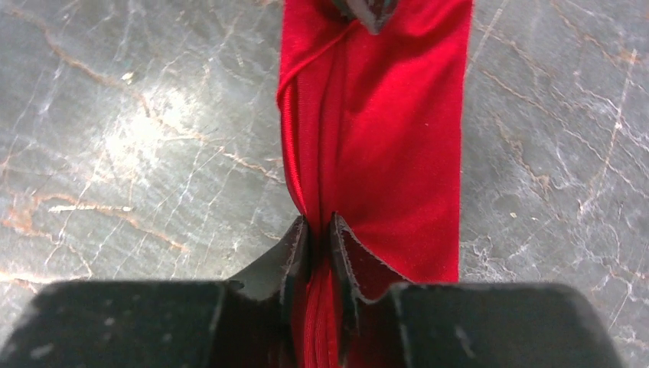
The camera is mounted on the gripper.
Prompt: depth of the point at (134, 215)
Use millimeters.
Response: Looks like 146 millimeters.

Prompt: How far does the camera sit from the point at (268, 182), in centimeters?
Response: The camera is 15.0 centimeters from the point at (268, 182).

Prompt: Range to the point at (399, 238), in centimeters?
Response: It's 15.9 centimeters away.

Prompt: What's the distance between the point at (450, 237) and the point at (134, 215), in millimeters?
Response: Straight line: 148 millimeters.

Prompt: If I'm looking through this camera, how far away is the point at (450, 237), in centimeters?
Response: Estimated at 16.2 centimeters.

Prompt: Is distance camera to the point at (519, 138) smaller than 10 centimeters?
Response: nope

